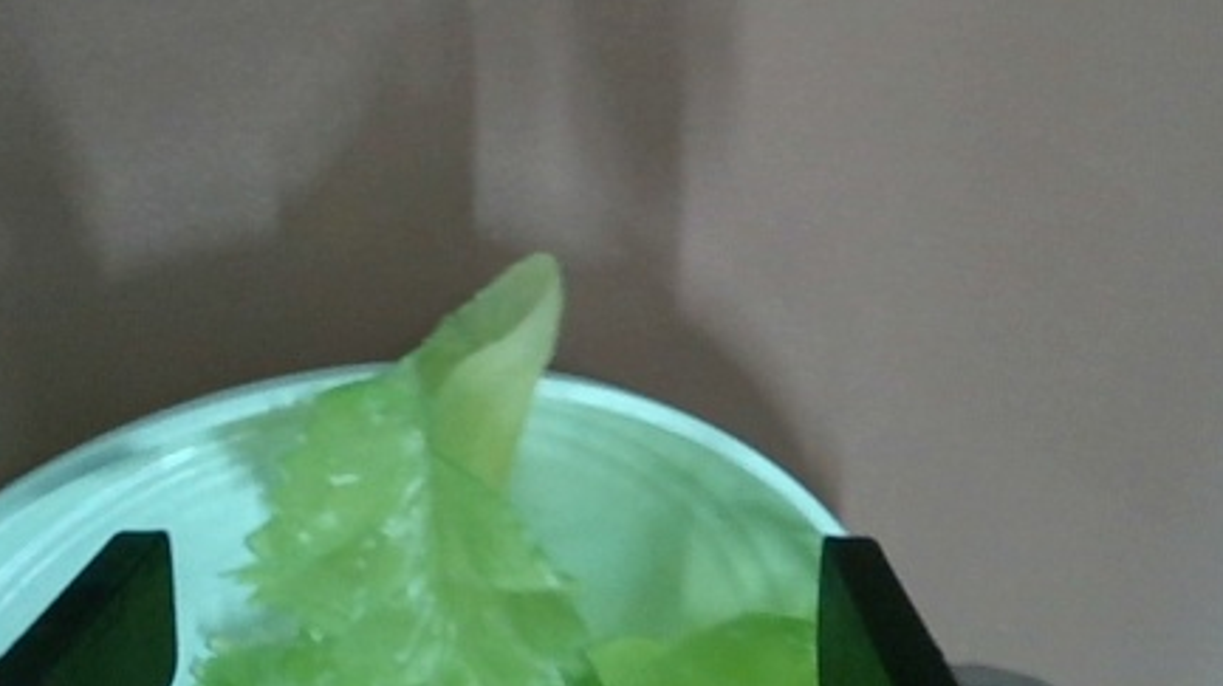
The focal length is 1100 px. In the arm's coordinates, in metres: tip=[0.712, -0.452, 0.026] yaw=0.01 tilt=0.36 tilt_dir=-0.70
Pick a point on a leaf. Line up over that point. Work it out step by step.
Leaf: at (444, 625)
Spot straight below the gripper: (496, 598)
Error right in the picture: about -0.009 m
Error up in the picture: about 0.002 m
Picture right, in the arm's axes = (cos(yaw), sin(yaw)) = (cos(0.01), sin(0.01)) = (1.000, 0.010)
Picture up, in the arm's axes = (-sin(yaw), cos(yaw)) = (-0.010, 1.000)
Move = error right * picture right + error up * picture up = -0.009 * (1.000, 0.010) + 0.002 * (-0.010, 1.000) = (-0.009, 0.002) m
New position = tip + move = (0.712, -0.452) + (-0.009, 0.002) = (0.703, -0.450) m
Length of the move = sqrt((-0.009)^2 + 0.002^2) = 0.009 m
Lined up already (within 0.02 m)? 0.009 < 0.02, so yes
